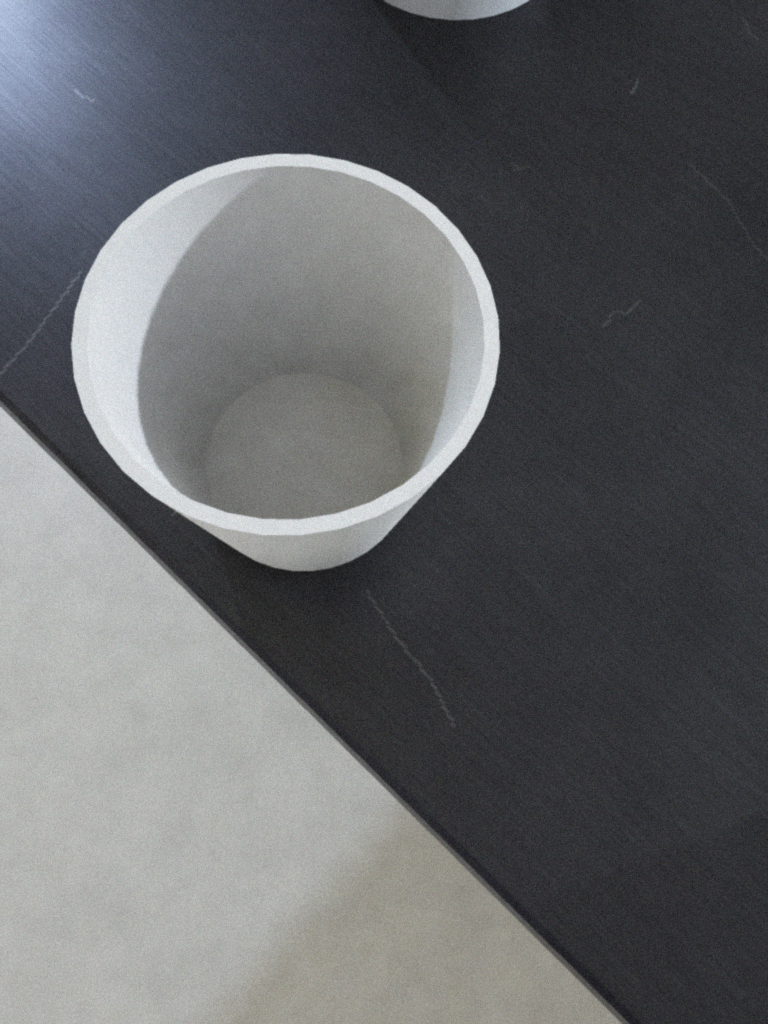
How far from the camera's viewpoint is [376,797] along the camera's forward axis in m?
1.038

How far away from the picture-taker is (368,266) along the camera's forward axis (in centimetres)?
21.7

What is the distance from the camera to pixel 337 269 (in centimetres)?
22.2

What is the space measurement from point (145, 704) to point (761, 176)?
91.8 cm

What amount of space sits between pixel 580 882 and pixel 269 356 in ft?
0.505

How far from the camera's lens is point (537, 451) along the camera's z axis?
0.853ft

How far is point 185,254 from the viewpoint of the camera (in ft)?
0.677

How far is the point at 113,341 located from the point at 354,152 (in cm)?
12.9

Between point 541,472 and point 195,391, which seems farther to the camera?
point 541,472

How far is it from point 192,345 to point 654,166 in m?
0.159

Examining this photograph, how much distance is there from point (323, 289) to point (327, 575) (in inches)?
2.88

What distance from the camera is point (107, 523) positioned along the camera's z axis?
1124mm

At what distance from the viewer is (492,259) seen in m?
0.278

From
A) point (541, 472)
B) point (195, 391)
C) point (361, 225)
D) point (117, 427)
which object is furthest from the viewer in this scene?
point (541, 472)

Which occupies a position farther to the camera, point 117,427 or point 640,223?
point 640,223

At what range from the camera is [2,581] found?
3.601 ft

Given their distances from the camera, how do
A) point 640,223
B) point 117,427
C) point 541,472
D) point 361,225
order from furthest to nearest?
1. point 640,223
2. point 541,472
3. point 361,225
4. point 117,427

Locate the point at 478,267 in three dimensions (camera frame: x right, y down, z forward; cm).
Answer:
(1.9, -5.0, 19.0)

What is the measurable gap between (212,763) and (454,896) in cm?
30.0

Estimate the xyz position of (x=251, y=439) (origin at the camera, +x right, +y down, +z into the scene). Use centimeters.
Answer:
(-3.6, -2.0, 25.4)

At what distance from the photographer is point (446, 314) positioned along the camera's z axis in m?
0.205

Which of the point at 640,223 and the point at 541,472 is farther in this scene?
the point at 640,223

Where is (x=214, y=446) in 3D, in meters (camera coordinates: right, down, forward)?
(-0.046, -0.018, 0.253)
